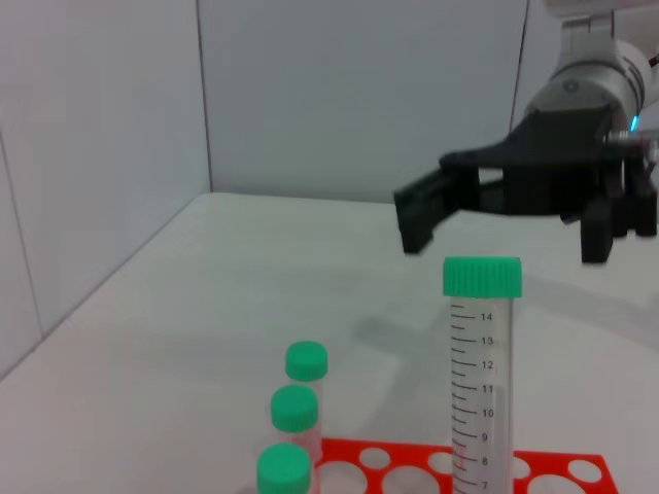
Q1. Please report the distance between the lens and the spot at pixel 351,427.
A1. 0.44 m.

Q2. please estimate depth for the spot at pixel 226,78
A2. 0.80 m.

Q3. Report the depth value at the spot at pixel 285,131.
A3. 0.82 m.

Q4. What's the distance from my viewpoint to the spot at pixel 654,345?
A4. 0.54 m.

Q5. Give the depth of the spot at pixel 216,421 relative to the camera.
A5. 0.44 m.

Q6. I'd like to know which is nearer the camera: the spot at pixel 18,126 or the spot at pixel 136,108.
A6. The spot at pixel 18,126.

